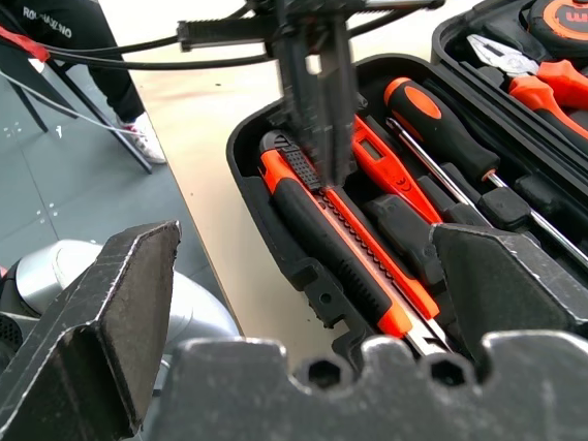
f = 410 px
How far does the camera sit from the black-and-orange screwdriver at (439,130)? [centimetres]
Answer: approx. 23.1 centimeters
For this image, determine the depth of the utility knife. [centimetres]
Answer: approx. 19.9 centimeters
